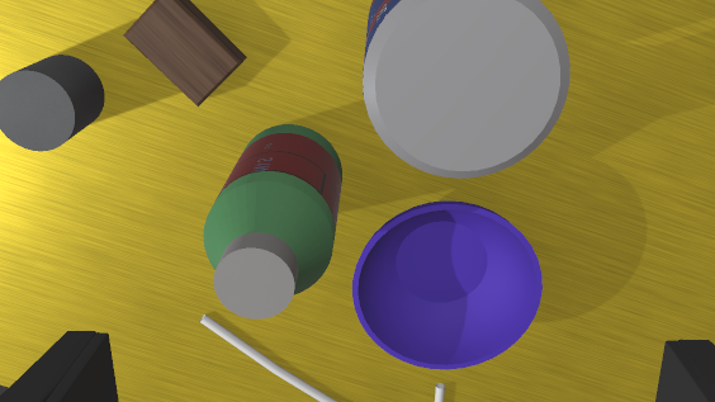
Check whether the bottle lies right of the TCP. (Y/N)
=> N.
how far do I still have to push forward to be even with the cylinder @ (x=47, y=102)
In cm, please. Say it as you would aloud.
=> Nineteen centimetres.
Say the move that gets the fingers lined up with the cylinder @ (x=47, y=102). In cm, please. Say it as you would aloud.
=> Fifteen centimetres to the left / one centimetre up.
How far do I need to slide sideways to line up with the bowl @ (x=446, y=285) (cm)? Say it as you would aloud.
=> Four centimetres to the right.
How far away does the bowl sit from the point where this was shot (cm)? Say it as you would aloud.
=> Thirty-eight centimetres.
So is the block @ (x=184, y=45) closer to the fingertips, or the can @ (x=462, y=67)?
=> The can.
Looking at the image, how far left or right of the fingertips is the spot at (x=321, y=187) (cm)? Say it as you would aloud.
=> Three centimetres to the left.
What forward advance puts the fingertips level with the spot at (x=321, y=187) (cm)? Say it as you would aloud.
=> Sixteen centimetres.
